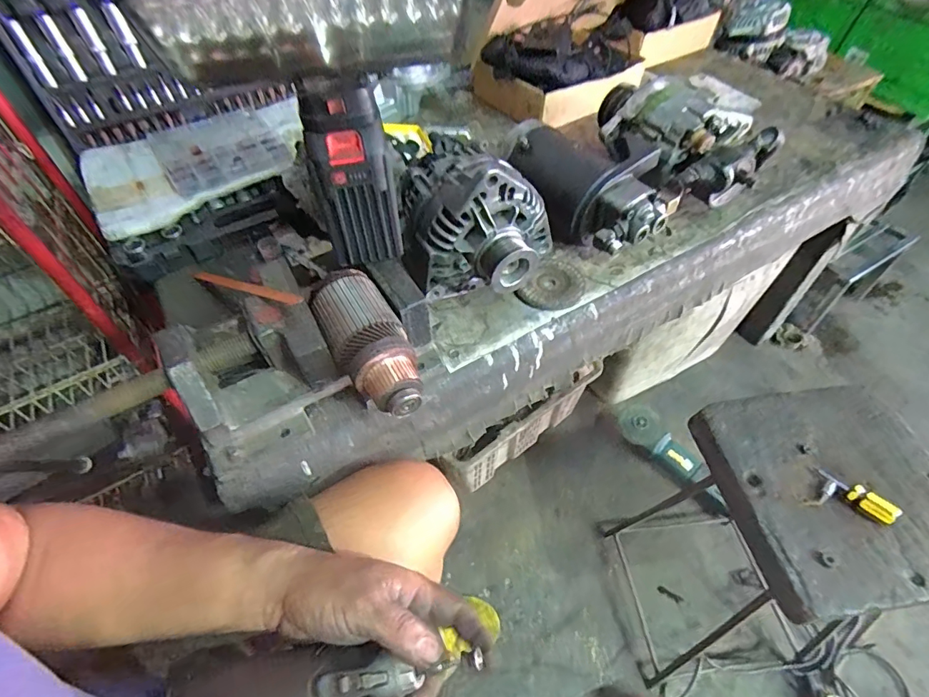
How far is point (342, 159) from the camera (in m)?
0.43
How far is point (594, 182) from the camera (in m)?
0.61
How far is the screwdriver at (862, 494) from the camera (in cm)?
52.2
